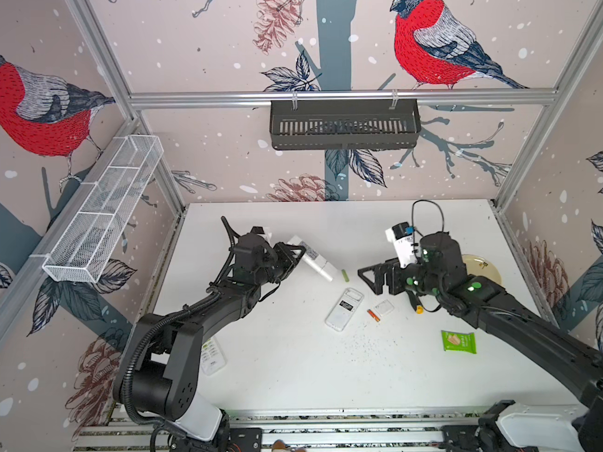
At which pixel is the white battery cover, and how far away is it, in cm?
(384, 307), 98.1 cm
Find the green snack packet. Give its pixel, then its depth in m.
(452, 341), 0.889 m
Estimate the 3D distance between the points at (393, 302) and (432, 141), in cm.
52.8
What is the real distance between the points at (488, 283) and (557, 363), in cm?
15.8
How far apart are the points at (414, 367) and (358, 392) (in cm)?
15.8
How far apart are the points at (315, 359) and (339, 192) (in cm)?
60.6
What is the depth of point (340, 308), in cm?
95.1
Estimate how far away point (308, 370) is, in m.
0.861
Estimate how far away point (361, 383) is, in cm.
84.2
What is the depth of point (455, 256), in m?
0.606
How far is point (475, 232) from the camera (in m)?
1.150
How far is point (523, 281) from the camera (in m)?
1.032
